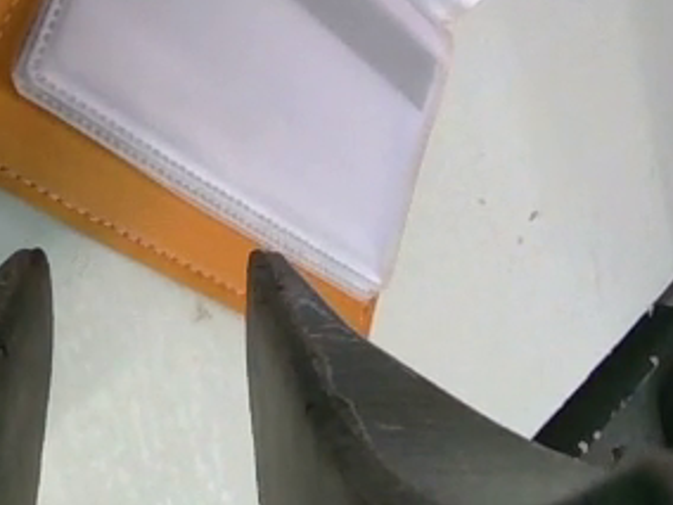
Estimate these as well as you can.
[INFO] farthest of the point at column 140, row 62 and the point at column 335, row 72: The point at column 335, row 72
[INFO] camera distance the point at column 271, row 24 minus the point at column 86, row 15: 3 centimeters
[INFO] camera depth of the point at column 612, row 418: 31 centimeters
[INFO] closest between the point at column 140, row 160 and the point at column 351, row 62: The point at column 140, row 160
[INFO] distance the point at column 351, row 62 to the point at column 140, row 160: 5 centimeters
